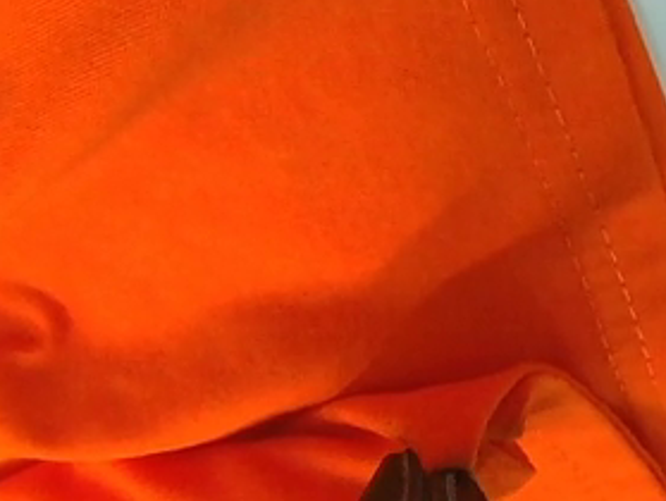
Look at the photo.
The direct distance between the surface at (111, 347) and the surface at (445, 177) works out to 7 cm.
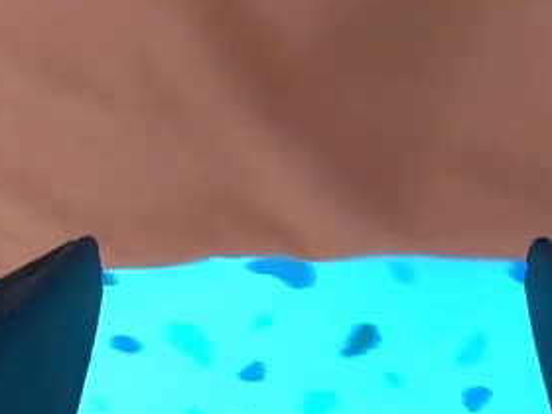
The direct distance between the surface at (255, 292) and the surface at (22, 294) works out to 13 cm.
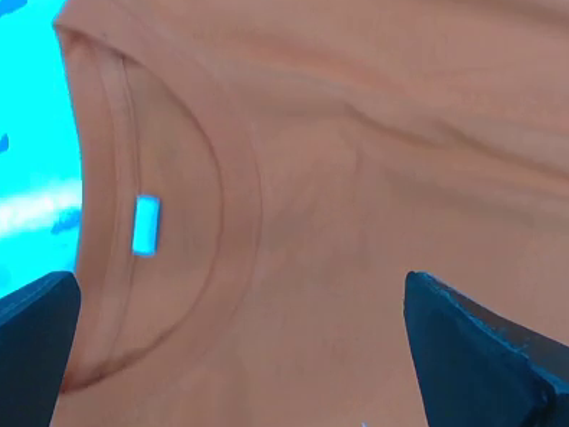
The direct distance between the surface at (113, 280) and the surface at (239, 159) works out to 8 cm.
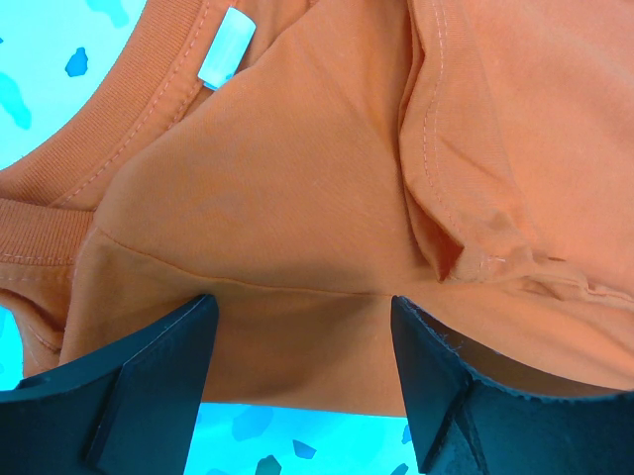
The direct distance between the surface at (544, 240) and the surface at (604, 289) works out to 5 cm.
